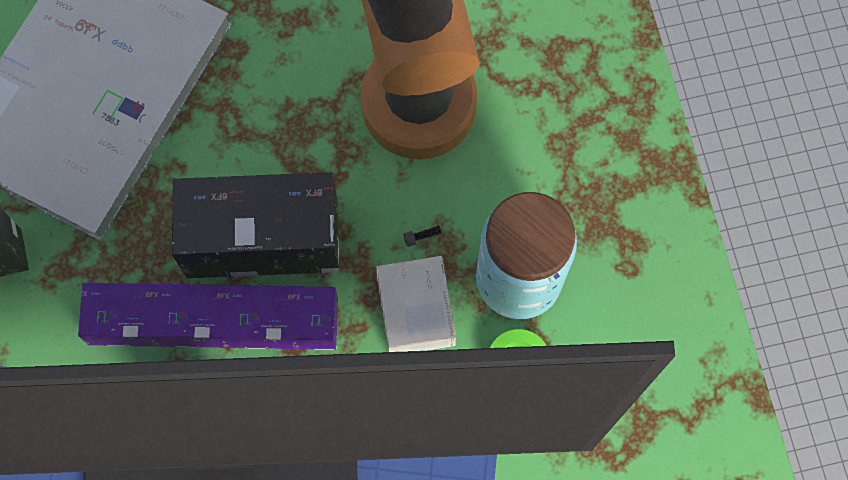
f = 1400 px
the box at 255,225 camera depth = 1118 millimeters
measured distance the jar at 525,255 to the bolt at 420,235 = 158 millimeters
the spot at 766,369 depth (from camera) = 2125 millimeters
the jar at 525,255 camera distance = 1049 millimeters
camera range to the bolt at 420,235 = 1185 millimeters
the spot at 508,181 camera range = 1208 millimeters
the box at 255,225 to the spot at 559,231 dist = 245 millimeters
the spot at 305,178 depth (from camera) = 1129 millimeters
